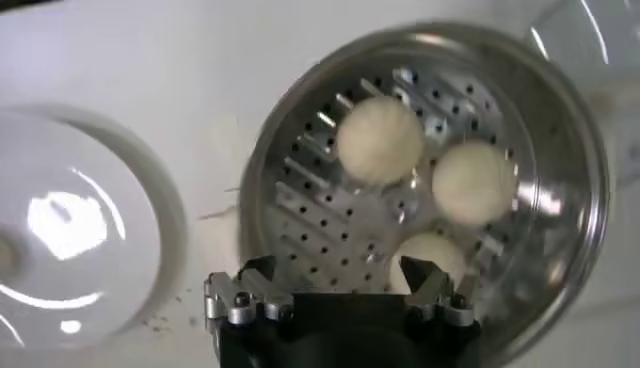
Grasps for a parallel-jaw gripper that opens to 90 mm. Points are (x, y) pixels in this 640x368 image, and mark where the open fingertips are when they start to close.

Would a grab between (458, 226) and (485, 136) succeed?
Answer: Yes

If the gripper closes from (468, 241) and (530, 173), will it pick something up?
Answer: No

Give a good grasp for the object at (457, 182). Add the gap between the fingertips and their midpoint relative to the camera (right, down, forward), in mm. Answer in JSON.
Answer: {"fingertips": [[449, 224], [490, 136]], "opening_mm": 90, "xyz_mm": [138, -6, 312]}

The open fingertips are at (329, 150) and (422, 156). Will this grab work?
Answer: Yes

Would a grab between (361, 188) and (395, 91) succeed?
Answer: Yes

